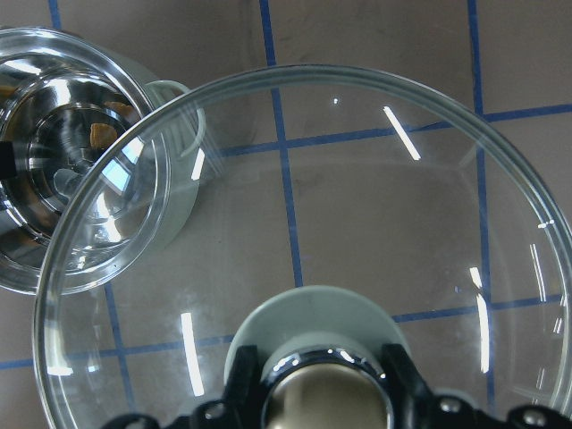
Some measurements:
Input: distance from camera to the spot at pixel column 206, row 329? A rough figure will do.
Output: 46 cm
Input: What is the depth value of the spot at pixel column 276, row 314? A rough figure will do.
Output: 16 cm
Input: If I'm looking through this camera, how far away is the spot at pixel column 130, row 70? A rough figure will do.
Output: 37 cm
Input: I'd like the distance from the camera to the spot at pixel column 509, row 88. A rough figure will do.
Output: 48 cm
Input: Guess how far the spot at pixel column 335, row 413 is from the lens. A rough figure will do.
Output: 12 cm
Input: Is the spot at pixel column 395, row 178 more in the foreground than the spot at pixel column 359, row 357?
Output: No
Input: Now find how far the spot at pixel column 130, row 70 is from the spot at pixel column 359, row 357. A rough figure will do.
Output: 33 cm
